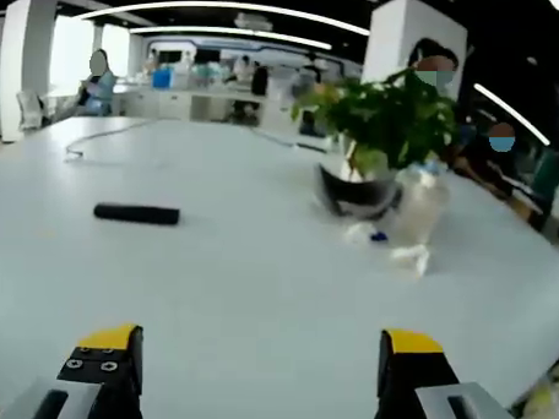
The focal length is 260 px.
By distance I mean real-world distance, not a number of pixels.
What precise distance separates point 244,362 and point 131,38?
6775mm

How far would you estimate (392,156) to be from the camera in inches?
18.51

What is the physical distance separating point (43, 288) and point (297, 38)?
19.908ft

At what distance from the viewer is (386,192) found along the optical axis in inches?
18.87

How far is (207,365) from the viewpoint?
196mm

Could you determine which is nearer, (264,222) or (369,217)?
(264,222)

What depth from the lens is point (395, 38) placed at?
2354mm

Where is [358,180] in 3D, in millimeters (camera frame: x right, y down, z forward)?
(174, -62, 548)

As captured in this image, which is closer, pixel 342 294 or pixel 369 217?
pixel 342 294

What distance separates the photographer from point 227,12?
14.204 ft

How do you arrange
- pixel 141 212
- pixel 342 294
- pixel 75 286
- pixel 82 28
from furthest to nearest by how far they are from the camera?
pixel 82 28 → pixel 141 212 → pixel 342 294 → pixel 75 286

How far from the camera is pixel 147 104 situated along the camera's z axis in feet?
8.158

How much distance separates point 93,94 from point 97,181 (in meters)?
2.438

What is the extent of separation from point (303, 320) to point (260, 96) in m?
3.344

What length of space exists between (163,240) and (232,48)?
5914 millimetres

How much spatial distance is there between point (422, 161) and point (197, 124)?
0.889 meters

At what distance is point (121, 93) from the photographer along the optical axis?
2395mm

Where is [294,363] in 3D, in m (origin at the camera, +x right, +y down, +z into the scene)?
(0.017, 0.147, 0.216)

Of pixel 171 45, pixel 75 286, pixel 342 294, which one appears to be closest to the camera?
pixel 75 286

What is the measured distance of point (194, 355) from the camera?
0.202 m

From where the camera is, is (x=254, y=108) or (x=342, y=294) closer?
(x=342, y=294)

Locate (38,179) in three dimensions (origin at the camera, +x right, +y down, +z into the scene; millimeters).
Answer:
(-551, -68, 400)

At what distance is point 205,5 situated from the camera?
368.4 centimetres
